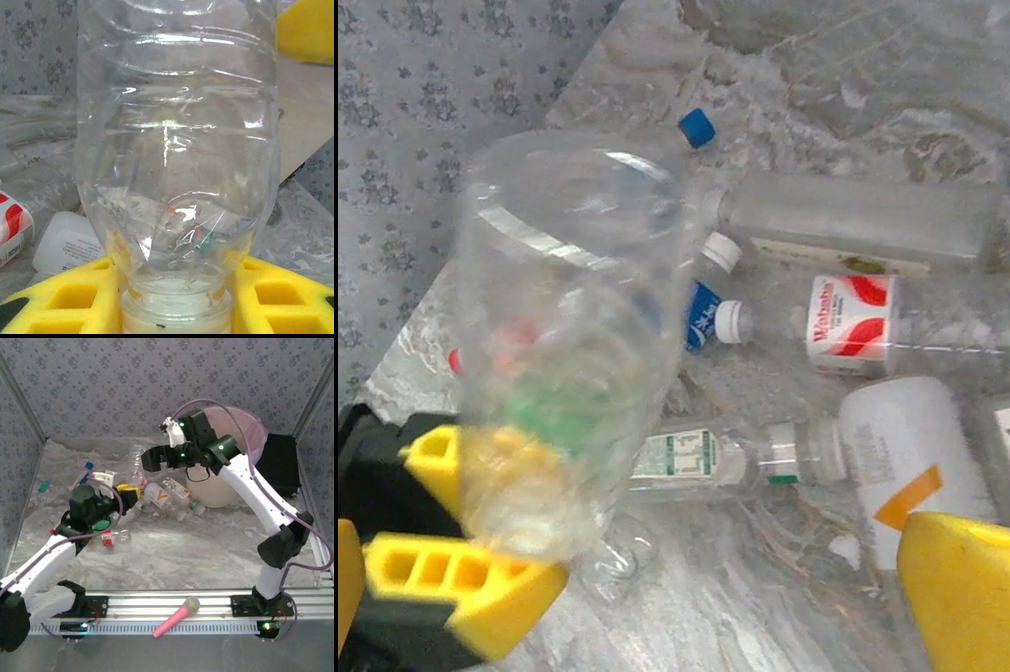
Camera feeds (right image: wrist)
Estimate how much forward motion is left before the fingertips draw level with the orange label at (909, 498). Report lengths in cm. approximately 15.4 centimeters
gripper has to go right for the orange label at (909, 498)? yes
